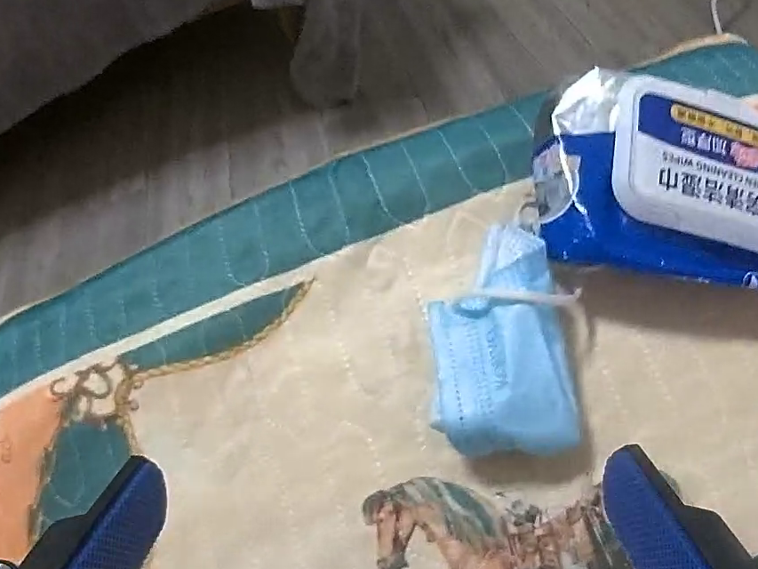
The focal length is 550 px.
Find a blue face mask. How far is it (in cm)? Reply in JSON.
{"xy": [498, 341], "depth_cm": 17.8}
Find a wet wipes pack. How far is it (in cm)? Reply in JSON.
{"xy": [665, 177], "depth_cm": 18.3}
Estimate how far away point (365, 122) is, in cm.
60.5
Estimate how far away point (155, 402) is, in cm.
21.9
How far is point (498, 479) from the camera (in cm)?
18.7
